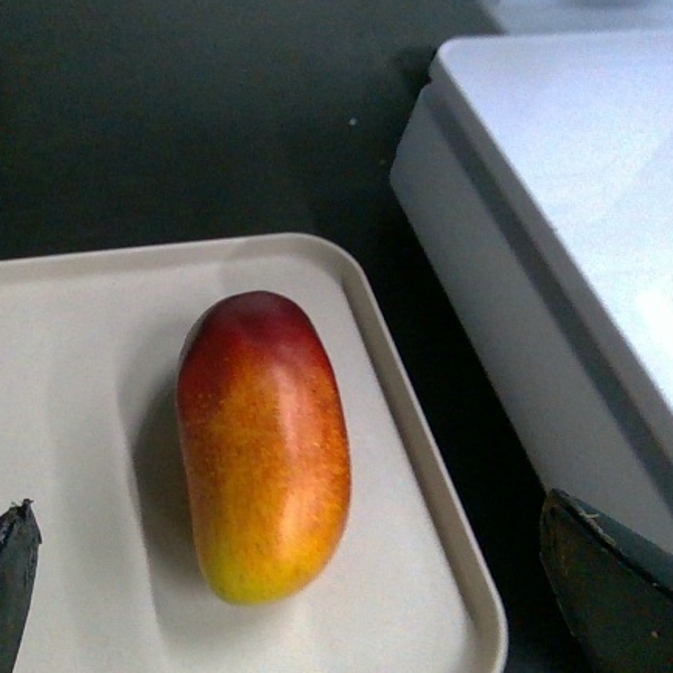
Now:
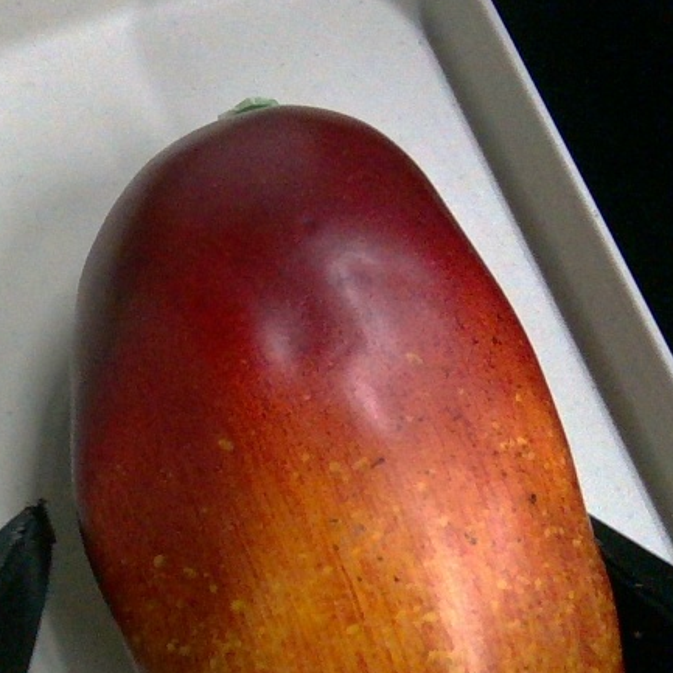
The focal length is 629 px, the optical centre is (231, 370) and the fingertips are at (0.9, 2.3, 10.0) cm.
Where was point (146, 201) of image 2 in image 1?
[213, 310]
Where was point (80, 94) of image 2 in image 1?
[192, 288]
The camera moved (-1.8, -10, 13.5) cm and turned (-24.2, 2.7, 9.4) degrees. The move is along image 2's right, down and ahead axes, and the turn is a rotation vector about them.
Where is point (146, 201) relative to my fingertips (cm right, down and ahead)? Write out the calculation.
In image 1: (213, 310)
Lens distortion: small
Corrected for the turn = (213, 310) rotated by (24.2, -2.7, -9.4) degrees = (143, 20)
Shift in y = 20 - 201 = -181 px
Pixels from centre = 20 - 370 = -350 px
Depth = (focal length · move down - pixels from centre · move ahead) / shift = (629 · (-10) - (-350) · 13.5) / (-181) = (-6290 - (-4725)) / (-181) = -1565 / (-181) = 8.6 cm
Right of the camera = (x - centre x) · depth / focal length = (146 - 231) · 8.6 / 629 = -1.2 cm
Down from the camera = (y - centre y) · depth / focal length = (201 - 370) · 8.6 / 629 = -2.3 cm
Offset = (right, down, depth) - fingertips = (-1.2, -2.3, 8.6) - (0.9, 2.3, 10.0) = (-2.1, -4.6, -1.4) cm
If I closed now, would that point be between the fingertips? no
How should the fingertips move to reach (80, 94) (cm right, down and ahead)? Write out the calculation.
In image 1: (192, 288)
Lens distortion: small
Corrected for the turn = (192, 288) rotated by (24.2, -2.7, -9.4) degrees = (114, -5)
Shift in y = -5 - 94 = -99 px
Pixels from centre = -5 - 370 = -375 px
Depth = (focal length · move down - pixels from centre · move ahead) / shift = (629 · (-10) - (-375) · 13.5) / (-99) = (-6290 - (-5062.5)) / (-99) = -1227.5 / (-99) = 12.4 cm
Right of the camera = (x - centre x) · depth / focal length = (80 - 231) · 12.4 / 629 = -3.0 cm
Down from the camera = (y - centre y) · depth / focal length = (94 - 370) · 12.4 / 629 = -5.4 cm
Offset = (right, down, depth) - fingertips = (-3.0, -5.4, 12.4) - (0.9, 2.3, 10.0) = (-3.9, -7.7, 2.4) cm
If I closed now, would that point be between the fingertips? no
